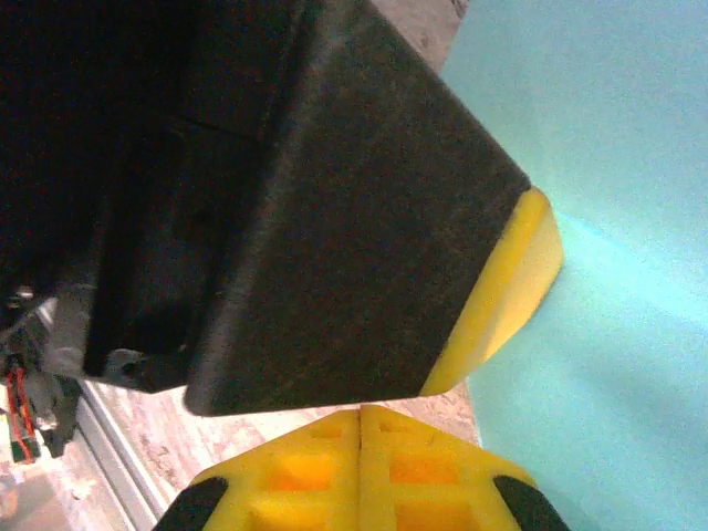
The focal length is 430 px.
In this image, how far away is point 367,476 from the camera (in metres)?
0.064

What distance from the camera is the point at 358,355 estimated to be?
61 millimetres

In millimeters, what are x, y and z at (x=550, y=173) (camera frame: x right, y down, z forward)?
(40, -19, 89)

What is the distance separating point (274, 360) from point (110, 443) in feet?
0.838

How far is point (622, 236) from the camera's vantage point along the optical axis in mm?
83

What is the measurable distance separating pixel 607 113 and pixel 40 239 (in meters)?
0.093

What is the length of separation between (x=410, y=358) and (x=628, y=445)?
0.057 meters

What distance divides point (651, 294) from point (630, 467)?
3.6cm

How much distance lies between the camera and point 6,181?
40mm

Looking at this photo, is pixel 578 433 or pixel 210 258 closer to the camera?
pixel 210 258

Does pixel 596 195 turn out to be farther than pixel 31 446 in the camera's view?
No

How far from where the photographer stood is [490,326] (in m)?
0.065

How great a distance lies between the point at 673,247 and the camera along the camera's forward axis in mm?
78

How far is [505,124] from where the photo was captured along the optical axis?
9.4cm

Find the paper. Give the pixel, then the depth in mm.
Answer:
(597, 221), 85 mm

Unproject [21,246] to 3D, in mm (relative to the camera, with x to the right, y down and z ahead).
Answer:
(-35, -2, 45)

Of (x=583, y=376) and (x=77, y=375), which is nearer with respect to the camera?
(x=77, y=375)

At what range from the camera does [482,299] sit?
6.2 centimetres
